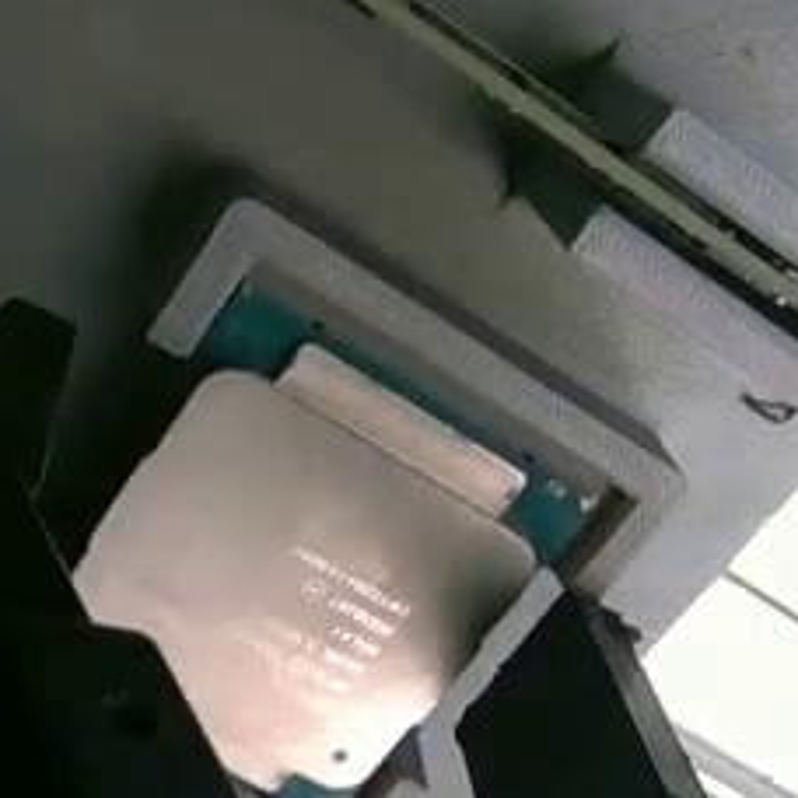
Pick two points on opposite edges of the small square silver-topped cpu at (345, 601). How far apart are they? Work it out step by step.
True size ≈ 4.2 cm
Edges: (150, 459), (453, 680)
Apparent size = √((453 − 150)² + (680 − 459)²) = 375 px
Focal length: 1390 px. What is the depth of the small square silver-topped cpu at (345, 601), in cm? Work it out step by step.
Depth = focal length × true size / apparent size = 1390 × 4.2 / 375 = 15.6 cm
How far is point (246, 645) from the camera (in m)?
0.15
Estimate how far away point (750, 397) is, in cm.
15.4
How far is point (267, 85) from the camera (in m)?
0.14
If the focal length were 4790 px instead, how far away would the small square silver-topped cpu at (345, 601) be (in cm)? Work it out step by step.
Depth = focal length × true size / apparent size = 4790 × 4.2 / 375 = 53.6 cm
